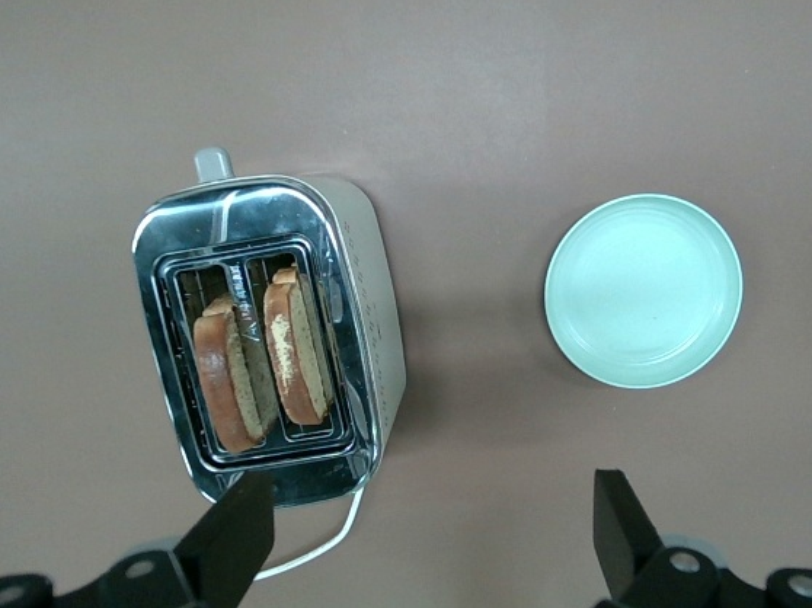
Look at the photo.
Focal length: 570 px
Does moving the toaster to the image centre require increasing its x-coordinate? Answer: Yes
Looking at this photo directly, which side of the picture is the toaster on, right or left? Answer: Left
